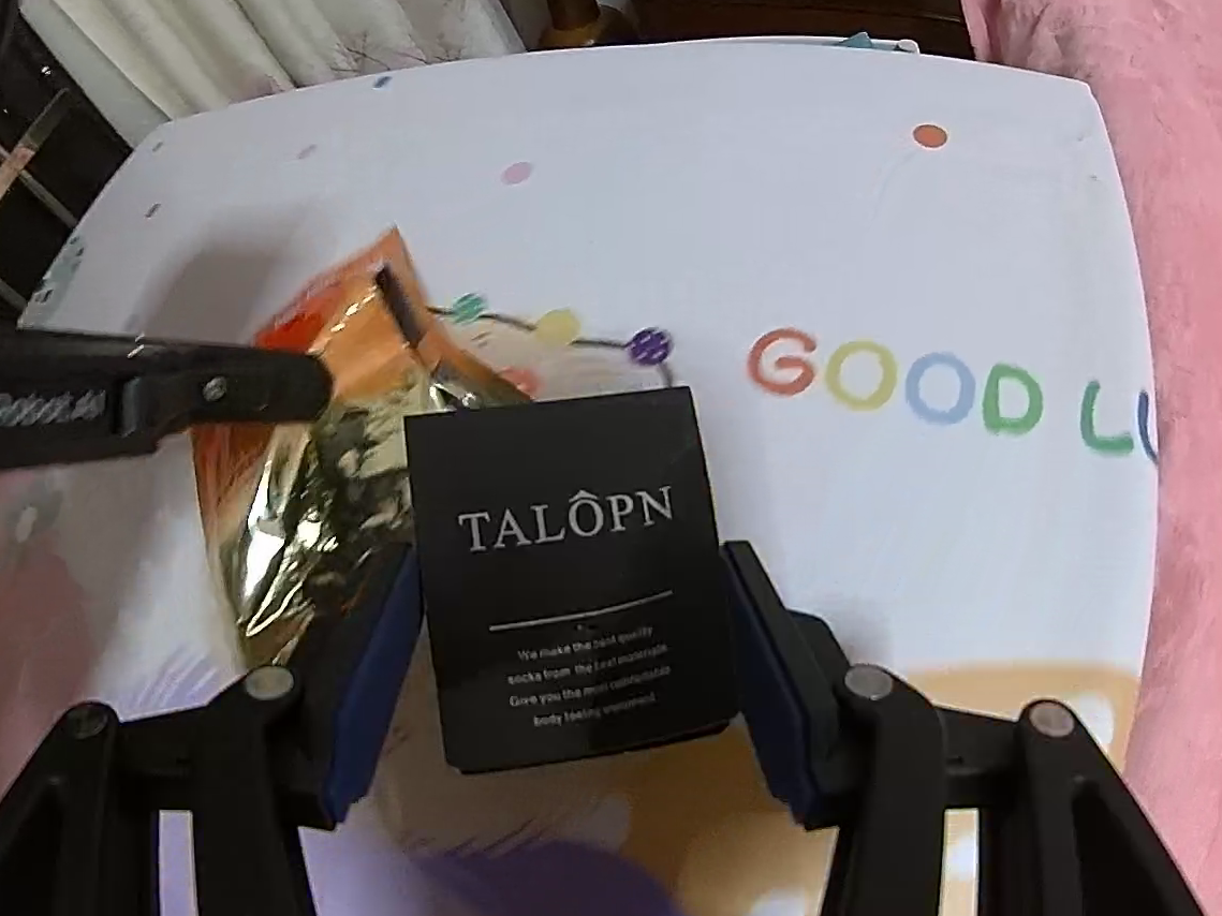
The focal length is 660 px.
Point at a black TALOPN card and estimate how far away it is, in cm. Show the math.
Location: (567, 537)
Edge pixels: (424, 597), (721, 558)
Apparent size = √((721 - 424)² + (597 - 558)²) = 300 px
Real size ≈ 5.5 cm
Distance from the camera = focal length · real size / apparent size = 660 · 5.5 / 300 = 12.1 cm
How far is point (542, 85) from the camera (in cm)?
27.7
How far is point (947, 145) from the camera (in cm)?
18.8
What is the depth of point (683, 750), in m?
0.13
